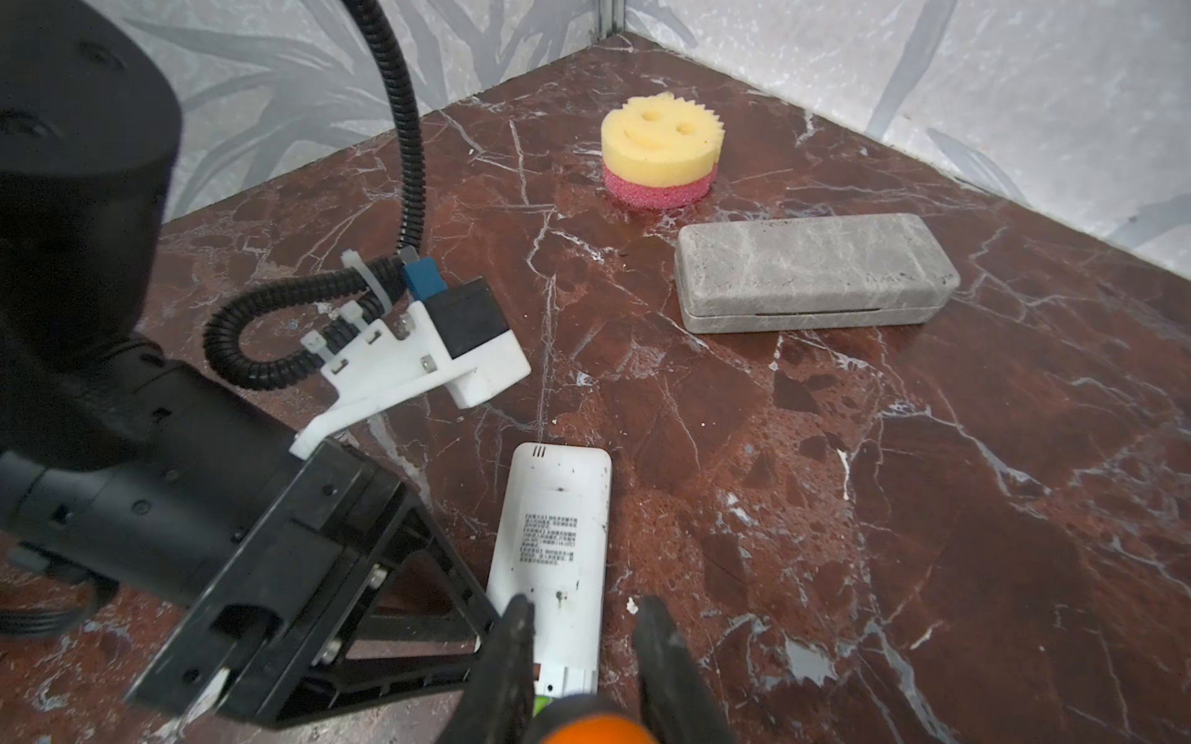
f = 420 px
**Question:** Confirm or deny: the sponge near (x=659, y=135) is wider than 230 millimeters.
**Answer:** no

